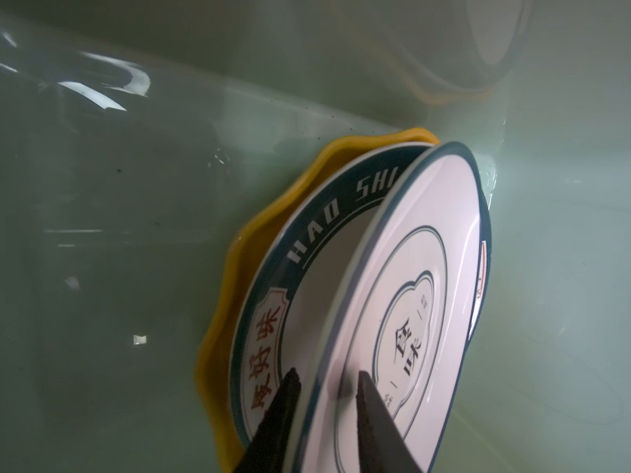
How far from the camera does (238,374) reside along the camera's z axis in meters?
0.103

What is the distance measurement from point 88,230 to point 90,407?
67mm

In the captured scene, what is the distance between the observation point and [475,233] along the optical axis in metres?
0.160

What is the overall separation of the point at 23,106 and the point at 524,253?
0.281 m

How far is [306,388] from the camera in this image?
0.076 m

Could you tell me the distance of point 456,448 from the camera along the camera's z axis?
7.86 inches

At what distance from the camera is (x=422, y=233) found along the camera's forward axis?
0.399ft

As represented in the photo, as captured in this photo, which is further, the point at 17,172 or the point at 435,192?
the point at 435,192

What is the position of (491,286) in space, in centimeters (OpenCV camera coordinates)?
(15.2, 4.0, 22.2)

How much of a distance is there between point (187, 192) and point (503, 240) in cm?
23.4

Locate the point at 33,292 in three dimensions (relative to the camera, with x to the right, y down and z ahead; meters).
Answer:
(-0.091, 0.017, 0.090)

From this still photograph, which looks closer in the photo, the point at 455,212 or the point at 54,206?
the point at 54,206

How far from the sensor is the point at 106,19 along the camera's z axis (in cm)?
8.2

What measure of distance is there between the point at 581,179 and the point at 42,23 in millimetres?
274

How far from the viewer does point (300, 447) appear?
69 mm

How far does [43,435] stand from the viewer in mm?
102

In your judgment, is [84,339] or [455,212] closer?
[84,339]

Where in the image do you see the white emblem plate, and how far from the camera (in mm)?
[438, 245], 138 mm

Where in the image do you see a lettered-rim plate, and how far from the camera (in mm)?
[323, 213], 102 mm

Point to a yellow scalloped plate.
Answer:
(241, 253)
